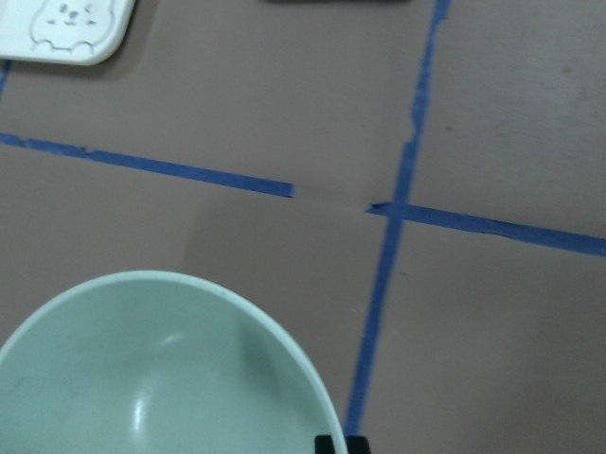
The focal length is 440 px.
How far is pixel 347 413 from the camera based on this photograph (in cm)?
24.9

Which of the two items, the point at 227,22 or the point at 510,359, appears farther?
the point at 227,22

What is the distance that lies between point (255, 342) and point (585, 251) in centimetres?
18.2

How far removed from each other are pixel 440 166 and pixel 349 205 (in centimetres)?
5.9

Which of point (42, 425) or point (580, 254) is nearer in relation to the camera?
point (42, 425)

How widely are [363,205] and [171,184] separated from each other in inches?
5.37

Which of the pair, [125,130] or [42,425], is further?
[125,130]

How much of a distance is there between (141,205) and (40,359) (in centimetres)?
15.0

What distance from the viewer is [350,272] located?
264 millimetres

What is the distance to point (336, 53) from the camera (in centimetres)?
29.5

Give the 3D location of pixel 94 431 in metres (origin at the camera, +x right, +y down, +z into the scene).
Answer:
(-0.093, 0.092, 0.193)

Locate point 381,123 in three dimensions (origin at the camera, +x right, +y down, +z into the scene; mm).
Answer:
(49, -65, 277)

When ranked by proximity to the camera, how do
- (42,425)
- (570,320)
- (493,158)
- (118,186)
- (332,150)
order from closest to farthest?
(42,425) < (570,320) < (493,158) < (332,150) < (118,186)

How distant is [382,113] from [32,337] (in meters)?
0.222

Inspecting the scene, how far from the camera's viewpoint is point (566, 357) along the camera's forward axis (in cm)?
22.7

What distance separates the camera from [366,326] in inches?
10.06

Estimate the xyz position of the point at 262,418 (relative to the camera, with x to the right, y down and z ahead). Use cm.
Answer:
(-1.8, 8.5, 19.2)

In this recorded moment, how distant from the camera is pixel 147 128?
324 millimetres

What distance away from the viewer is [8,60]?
382mm

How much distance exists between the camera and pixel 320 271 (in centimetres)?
26.9

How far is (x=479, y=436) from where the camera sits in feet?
0.755

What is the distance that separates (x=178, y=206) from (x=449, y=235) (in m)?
0.180

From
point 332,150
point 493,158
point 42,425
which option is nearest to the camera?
point 42,425
